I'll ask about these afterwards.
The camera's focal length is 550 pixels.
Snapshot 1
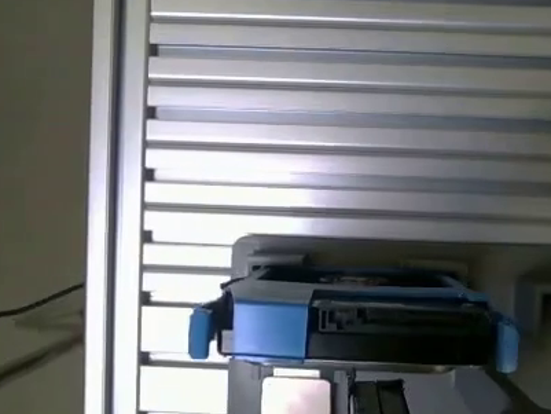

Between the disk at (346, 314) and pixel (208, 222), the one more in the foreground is the disk at (346, 314).
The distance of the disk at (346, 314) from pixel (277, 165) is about 17.5 centimeters.
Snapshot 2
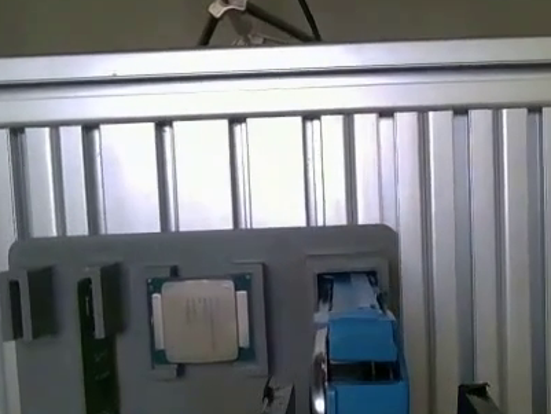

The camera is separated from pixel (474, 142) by 28.6 centimeters.
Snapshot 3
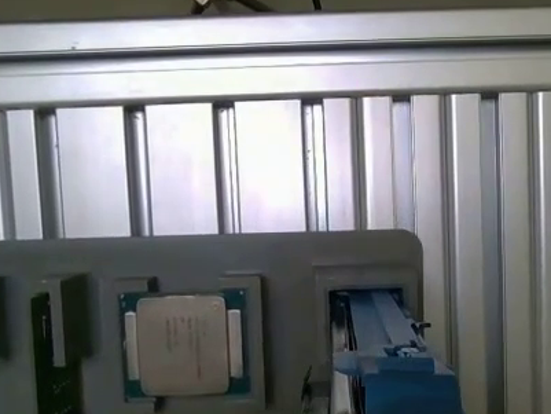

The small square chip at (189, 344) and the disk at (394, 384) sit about 13.4 centimeters from each other.
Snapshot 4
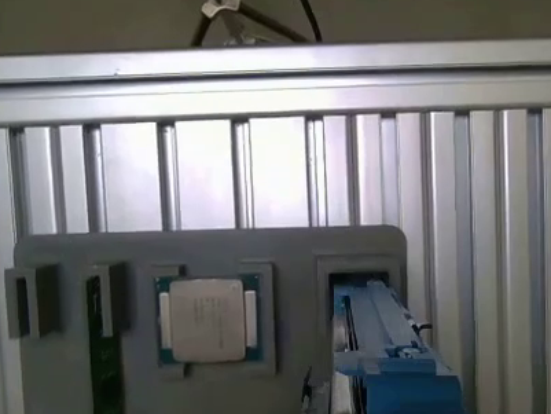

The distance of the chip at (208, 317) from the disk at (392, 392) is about 17.3 centimeters.
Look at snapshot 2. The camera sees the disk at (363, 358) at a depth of 14.3 centimeters.
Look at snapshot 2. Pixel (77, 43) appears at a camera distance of 114.1 centimeters.
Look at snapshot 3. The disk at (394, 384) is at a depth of 11.3 centimeters.
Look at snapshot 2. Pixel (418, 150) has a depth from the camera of 28.9 centimeters.
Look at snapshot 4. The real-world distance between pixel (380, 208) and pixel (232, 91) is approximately 10.1 centimeters.
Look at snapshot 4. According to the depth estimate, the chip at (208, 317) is 27.7 centimeters from the camera.
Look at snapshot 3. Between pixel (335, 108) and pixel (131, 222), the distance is 10.6 centimeters.
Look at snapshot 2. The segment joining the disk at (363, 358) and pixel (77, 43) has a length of 114.0 centimeters.
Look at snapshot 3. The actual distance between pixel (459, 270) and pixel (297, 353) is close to 8.3 centimeters.
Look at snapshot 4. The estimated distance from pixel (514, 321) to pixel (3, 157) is 29.1 centimeters.
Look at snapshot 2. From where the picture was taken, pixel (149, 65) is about 30.5 centimeters away.
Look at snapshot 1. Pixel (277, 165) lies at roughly 35.2 centimeters from the camera.
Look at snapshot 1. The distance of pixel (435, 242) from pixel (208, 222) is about 14.5 centimeters.
